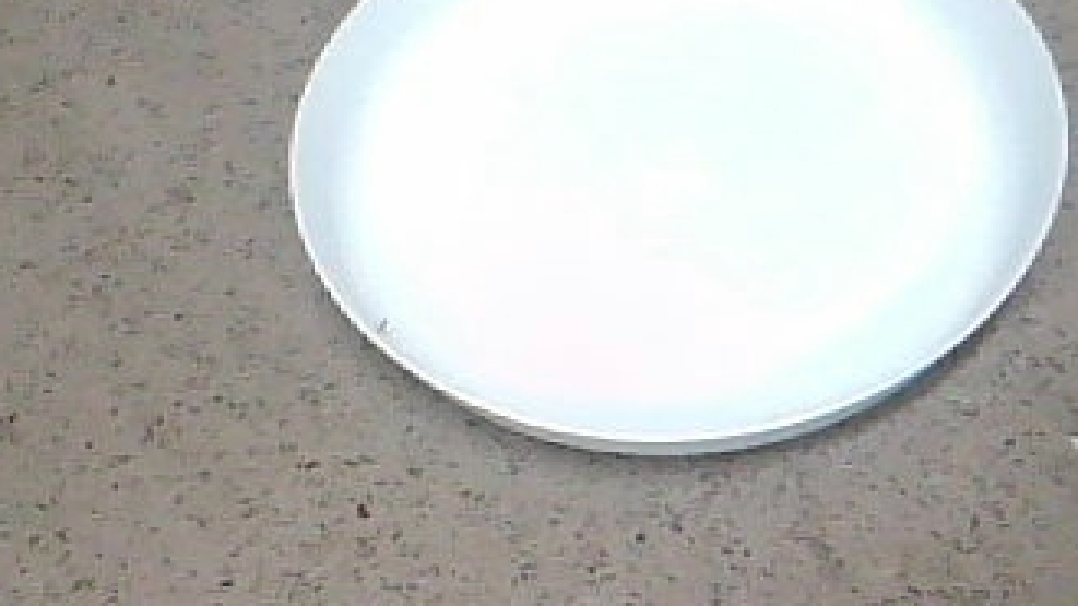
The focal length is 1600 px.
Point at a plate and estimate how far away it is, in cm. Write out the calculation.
Location: (673, 155)
Edge pixels: (293, 162), (1066, 162)
Span in pixels = 1066 - 293 = 773 px
Real span ≈ 18.2 cm
Distance from the camera = focal length * real span / span in pixels = 1600 * 18.2 / 773 = 37.7 cm
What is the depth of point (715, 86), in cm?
41.4
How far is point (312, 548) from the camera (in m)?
0.35
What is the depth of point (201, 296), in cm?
39.4
